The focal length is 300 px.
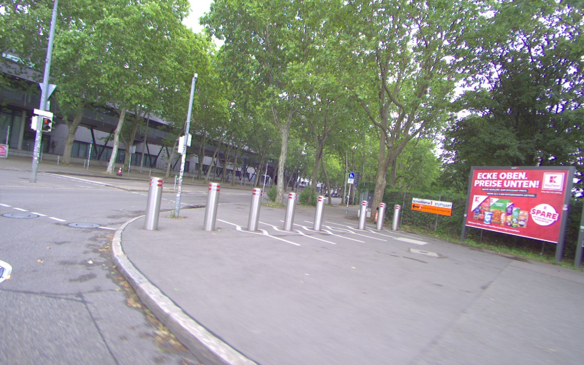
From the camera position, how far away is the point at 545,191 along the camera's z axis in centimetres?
1144

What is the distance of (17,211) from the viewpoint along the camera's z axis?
775 centimetres

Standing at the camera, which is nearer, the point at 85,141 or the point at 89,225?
the point at 89,225

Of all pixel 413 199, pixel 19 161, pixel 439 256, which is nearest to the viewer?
pixel 439 256

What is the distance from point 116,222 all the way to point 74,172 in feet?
70.2

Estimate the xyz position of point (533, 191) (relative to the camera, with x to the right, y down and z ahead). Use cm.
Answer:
(943, 5, 1180)

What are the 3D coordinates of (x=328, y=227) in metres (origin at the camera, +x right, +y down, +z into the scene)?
(1.49, 1.53, 12.73)

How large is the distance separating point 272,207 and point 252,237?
11844mm

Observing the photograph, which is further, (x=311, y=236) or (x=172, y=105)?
(x=172, y=105)

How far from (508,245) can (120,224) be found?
15.5 m

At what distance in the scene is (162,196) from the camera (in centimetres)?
759

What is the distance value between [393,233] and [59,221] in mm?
12458

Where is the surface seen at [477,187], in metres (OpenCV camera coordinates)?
(8.52, -0.15, 13.84)

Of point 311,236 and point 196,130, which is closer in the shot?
point 311,236

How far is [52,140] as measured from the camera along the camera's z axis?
46.7 m

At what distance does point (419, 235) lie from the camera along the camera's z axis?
15244 millimetres

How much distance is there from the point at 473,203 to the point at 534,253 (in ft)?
9.70

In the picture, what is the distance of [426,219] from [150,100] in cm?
2532

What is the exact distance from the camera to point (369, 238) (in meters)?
11.3

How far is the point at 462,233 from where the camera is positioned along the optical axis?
15.4 metres

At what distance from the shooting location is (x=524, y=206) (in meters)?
12.0

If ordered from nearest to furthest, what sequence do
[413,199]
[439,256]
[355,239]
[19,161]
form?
[439,256]
[355,239]
[413,199]
[19,161]

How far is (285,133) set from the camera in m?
22.7
